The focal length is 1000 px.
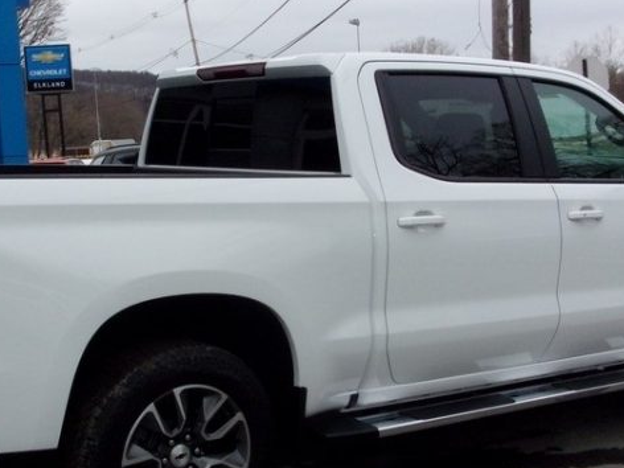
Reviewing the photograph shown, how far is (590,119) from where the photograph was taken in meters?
5.30

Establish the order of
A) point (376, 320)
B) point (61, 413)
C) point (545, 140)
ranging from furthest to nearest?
point (545, 140) > point (376, 320) > point (61, 413)

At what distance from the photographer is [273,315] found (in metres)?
3.97

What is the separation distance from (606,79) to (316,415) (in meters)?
12.0

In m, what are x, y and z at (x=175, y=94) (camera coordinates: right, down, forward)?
(-0.75, -0.77, 5.49)

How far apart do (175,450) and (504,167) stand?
2.14m

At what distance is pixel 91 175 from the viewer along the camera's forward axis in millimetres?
3636

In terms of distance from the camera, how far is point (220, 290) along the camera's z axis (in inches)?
148

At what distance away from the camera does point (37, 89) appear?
28.3 m

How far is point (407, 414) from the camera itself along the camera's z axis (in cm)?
431

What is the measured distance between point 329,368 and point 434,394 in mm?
639

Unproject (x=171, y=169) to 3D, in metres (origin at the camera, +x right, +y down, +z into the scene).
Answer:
(-0.58, -0.26, 4.10)

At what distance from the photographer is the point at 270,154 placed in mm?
4796

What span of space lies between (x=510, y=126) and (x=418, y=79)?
1.88 feet

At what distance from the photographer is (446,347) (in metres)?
4.45

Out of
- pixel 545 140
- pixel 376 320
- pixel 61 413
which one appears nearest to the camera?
pixel 61 413

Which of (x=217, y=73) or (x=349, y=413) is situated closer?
(x=349, y=413)

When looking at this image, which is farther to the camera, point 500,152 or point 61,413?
point 500,152

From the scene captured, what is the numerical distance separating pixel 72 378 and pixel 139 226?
59 centimetres

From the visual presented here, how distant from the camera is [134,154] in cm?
1447

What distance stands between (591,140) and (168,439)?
2.82 m

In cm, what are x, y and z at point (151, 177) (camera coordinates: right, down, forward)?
(-59, -21, 366)
